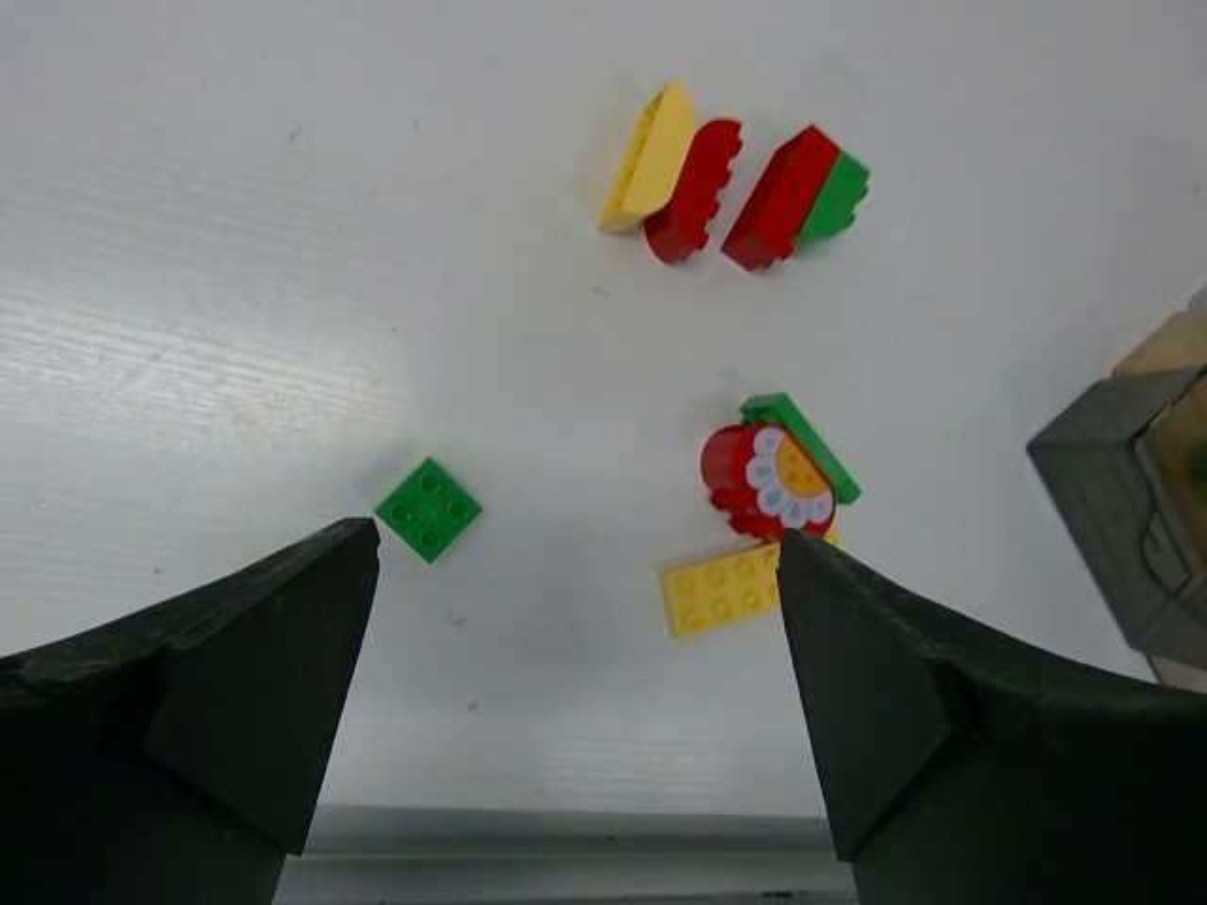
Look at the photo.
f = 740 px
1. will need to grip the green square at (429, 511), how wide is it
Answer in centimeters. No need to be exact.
I'd estimate 3 cm.
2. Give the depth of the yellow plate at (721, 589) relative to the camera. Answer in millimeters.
I'd say 351 mm.
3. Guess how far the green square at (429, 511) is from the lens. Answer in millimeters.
The depth is 299 mm.
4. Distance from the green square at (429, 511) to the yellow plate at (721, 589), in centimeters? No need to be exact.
It comes to 14 cm.
